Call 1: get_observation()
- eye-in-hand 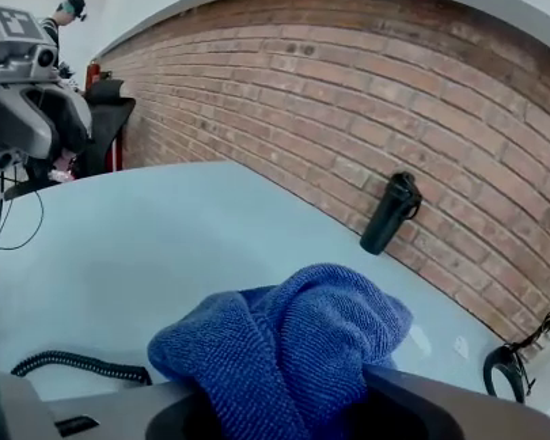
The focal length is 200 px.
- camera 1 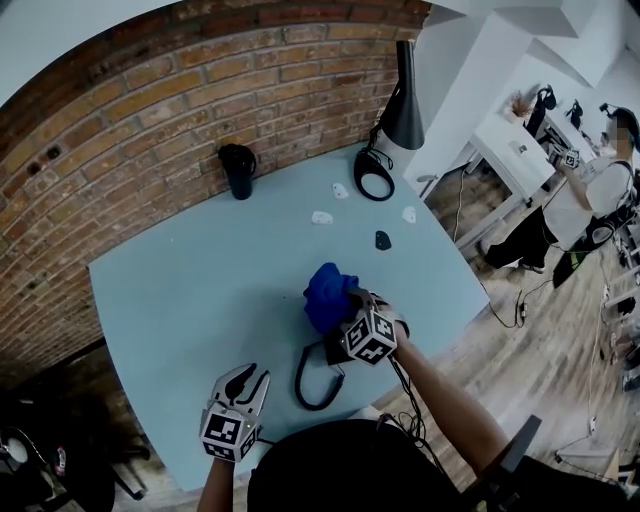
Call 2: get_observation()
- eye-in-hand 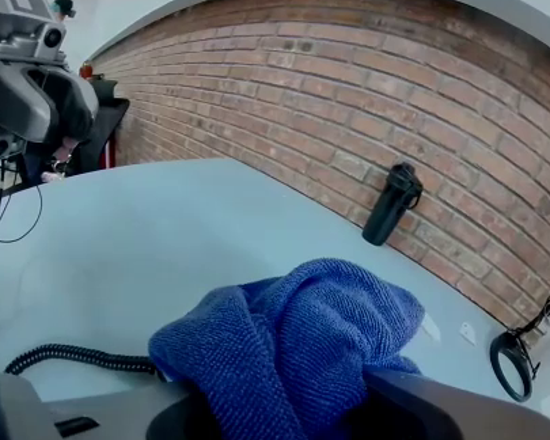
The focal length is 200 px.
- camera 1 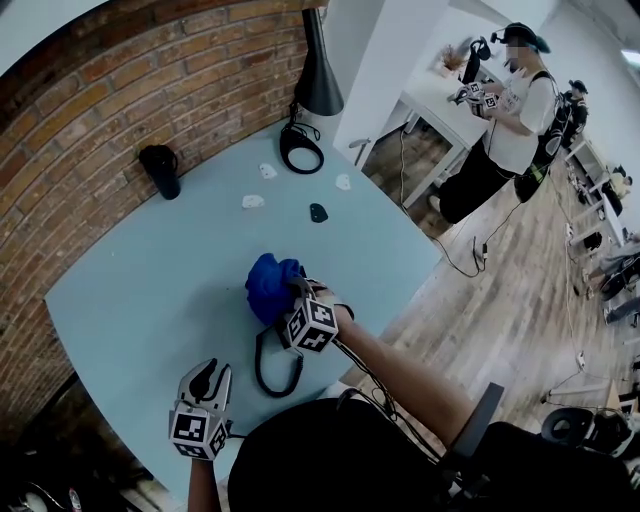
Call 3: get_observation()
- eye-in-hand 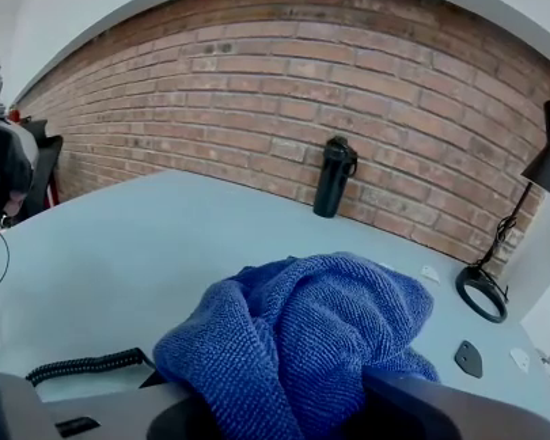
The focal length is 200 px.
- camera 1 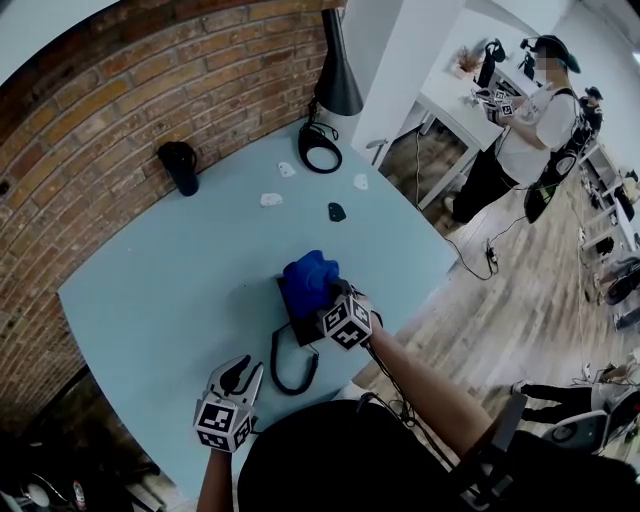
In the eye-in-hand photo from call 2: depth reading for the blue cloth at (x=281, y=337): 8.9 cm
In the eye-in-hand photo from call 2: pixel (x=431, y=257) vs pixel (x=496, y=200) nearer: Pixel (x=496, y=200)
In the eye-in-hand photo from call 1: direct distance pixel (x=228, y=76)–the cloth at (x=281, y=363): 99.4 cm
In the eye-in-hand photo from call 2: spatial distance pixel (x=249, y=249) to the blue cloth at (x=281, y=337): 26.2 cm
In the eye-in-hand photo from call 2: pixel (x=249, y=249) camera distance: 34.8 cm
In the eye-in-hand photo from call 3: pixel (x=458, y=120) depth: 39.2 cm
